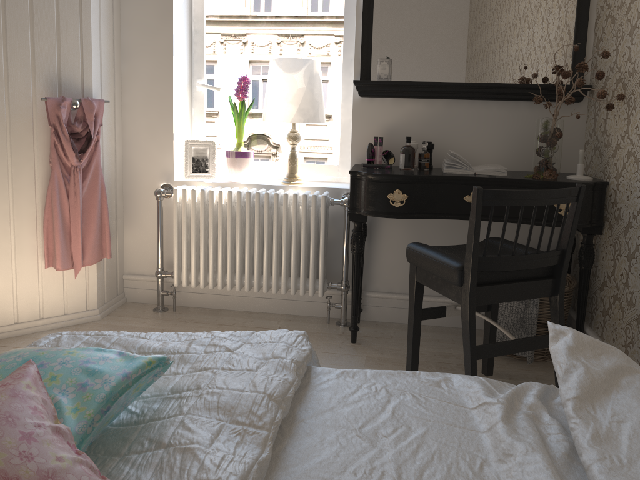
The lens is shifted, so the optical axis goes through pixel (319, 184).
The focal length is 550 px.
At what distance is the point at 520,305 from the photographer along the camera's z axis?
7.90 feet

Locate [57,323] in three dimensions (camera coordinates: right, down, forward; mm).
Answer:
(-1274, 675, 2680)

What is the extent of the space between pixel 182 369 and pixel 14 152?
1.80m

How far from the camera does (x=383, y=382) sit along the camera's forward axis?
123cm

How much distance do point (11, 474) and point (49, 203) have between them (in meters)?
2.14

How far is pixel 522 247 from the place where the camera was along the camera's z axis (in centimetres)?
210

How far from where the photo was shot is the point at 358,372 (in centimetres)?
127

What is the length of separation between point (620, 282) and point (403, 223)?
102cm

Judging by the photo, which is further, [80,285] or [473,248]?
[80,285]

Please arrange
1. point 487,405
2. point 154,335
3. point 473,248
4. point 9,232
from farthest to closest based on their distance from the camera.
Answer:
point 9,232
point 473,248
point 154,335
point 487,405

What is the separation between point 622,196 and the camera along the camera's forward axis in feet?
7.20

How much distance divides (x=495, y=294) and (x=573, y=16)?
150 centimetres

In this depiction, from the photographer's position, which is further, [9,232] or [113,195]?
[113,195]

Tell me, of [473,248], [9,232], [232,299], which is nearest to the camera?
[473,248]

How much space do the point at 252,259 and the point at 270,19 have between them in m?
1.32

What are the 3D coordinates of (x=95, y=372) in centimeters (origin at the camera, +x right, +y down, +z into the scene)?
(-38, 32, 94)

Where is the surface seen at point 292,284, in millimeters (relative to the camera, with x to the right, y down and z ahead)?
(-137, 504, 2775)

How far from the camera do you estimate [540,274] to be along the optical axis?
76.9 inches

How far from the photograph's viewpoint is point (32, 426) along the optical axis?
0.71 m

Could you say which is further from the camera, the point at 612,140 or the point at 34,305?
the point at 34,305

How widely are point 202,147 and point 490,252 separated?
165cm

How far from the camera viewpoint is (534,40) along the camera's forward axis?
2.63m

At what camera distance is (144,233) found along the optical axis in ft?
9.93
